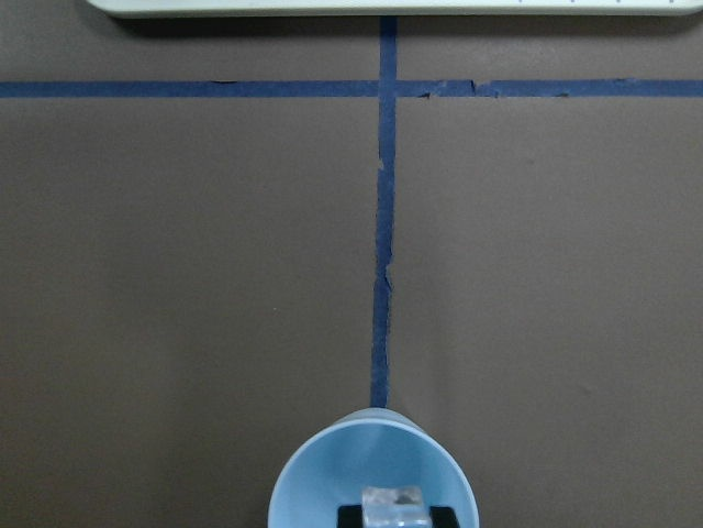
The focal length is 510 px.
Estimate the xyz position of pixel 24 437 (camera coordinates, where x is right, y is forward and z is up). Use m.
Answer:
(-0.182, 0.281, -0.097)

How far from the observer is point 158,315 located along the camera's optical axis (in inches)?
11.17

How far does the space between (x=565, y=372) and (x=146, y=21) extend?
0.31m

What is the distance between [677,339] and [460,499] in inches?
6.09

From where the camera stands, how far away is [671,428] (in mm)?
261

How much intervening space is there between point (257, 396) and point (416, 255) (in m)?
0.12

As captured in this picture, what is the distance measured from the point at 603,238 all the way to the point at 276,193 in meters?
0.18

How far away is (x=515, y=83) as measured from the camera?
28.5 cm

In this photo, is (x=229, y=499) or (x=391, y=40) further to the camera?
(x=391, y=40)

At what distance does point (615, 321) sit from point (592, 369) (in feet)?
0.09

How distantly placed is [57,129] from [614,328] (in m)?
0.33

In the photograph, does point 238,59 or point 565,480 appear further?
point 238,59

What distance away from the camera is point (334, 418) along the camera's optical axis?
0.892ft

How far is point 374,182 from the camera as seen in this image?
28.4 cm

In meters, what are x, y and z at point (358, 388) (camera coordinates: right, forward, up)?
(0.003, 0.273, -0.068)

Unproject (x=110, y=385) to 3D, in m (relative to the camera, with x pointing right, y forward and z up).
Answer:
(-0.134, 0.281, -0.068)

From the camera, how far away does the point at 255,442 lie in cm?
27.3

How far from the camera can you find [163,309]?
284mm

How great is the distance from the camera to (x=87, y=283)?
0.945 ft

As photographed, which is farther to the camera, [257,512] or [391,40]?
[391,40]

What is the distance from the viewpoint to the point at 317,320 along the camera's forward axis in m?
0.28
